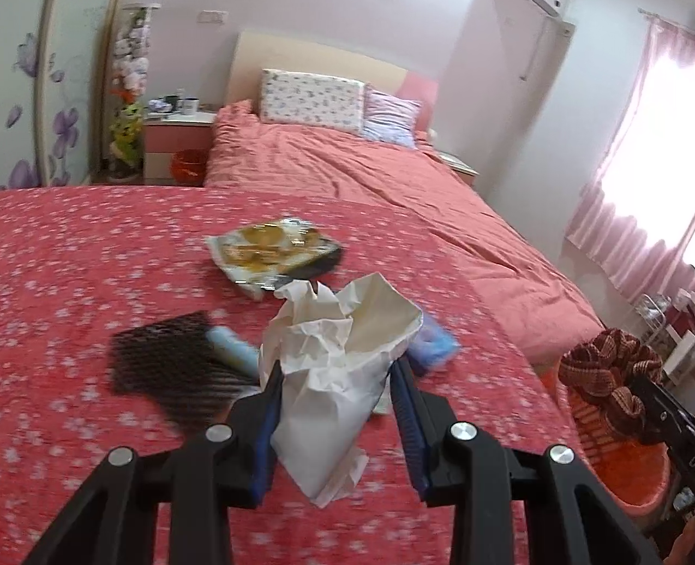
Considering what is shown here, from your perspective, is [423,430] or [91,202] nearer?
[423,430]

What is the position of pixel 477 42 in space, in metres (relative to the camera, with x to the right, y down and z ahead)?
(1.024, -1.898, 2.002)

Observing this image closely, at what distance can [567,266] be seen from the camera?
231.8cm

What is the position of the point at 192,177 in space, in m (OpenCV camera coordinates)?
(-0.793, -0.546, 1.542)

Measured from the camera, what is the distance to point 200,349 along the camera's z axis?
0.21 metres

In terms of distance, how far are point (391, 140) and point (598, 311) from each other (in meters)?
1.99

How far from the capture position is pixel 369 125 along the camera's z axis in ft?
6.53

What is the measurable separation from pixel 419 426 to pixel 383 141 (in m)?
2.15

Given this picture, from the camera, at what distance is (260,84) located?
1740mm

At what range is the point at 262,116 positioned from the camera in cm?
167.7

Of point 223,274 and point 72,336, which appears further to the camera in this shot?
point 223,274

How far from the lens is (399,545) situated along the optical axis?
0.517 feet

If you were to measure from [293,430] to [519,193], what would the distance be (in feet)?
10.56

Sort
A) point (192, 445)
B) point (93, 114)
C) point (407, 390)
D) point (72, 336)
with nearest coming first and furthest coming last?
point (192, 445)
point (407, 390)
point (72, 336)
point (93, 114)

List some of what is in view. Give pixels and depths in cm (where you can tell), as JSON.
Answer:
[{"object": "red flowered cloth", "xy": [45, 288]}, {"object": "crumpled white paper", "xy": [339, 354], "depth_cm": 10.3}, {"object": "basket", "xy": [628, 468]}, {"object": "ribbon", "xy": [612, 370]}]

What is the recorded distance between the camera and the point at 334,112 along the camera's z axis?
1.86 meters

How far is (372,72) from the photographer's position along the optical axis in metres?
1.93

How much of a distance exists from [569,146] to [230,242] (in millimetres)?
2972
